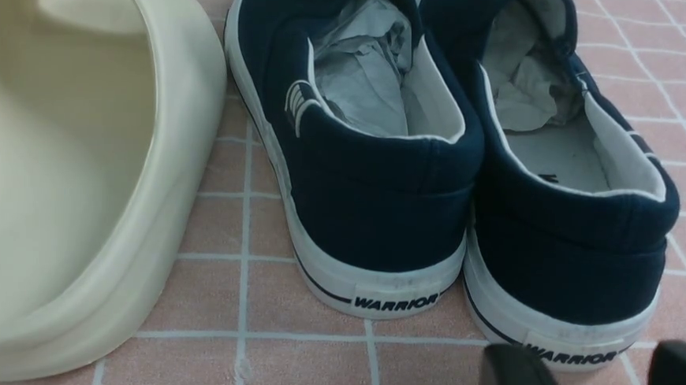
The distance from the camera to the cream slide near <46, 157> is 328 mm.
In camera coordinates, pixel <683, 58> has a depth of 500 mm.
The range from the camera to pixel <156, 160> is 272 mm.
